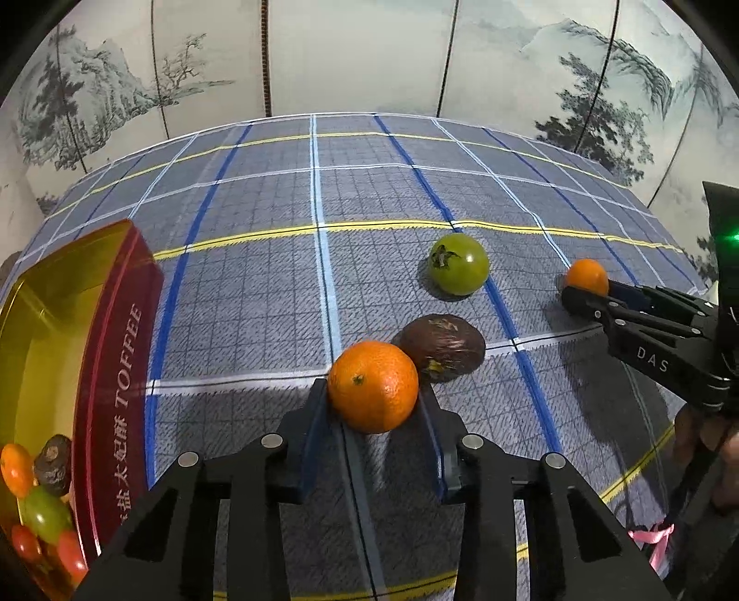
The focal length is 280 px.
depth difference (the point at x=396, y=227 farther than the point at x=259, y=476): 143 millimeters.
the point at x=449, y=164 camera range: 290 millimeters.
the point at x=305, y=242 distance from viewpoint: 188 millimeters.
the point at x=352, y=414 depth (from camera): 101 millimeters.
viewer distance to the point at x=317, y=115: 387 millimeters.
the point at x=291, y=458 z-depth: 70 millimeters.
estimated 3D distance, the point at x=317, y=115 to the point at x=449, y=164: 260 millimeters.
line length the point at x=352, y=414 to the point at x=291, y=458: 34 millimeters.
